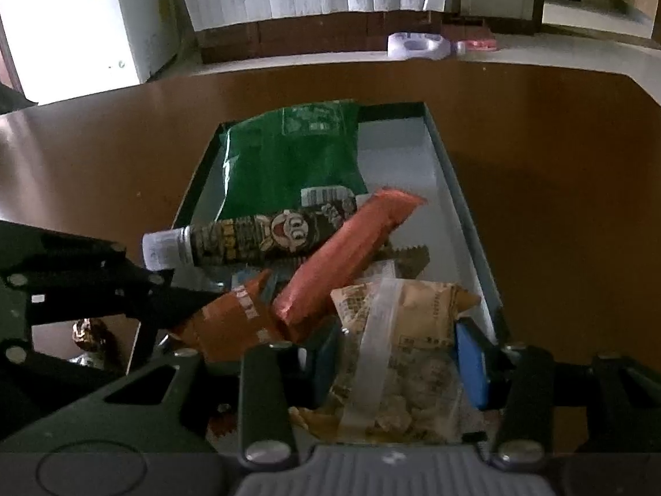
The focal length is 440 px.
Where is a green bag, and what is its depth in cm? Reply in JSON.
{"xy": [283, 152], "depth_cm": 28.6}
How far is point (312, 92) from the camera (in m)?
0.523
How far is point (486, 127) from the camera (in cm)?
44.8
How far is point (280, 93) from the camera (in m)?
0.527
